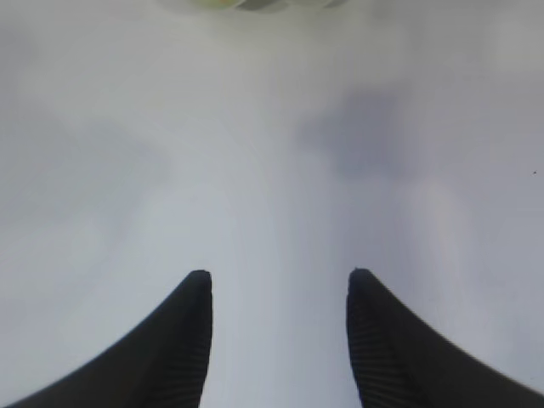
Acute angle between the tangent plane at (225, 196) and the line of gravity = 90 degrees
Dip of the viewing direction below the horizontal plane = 87 degrees
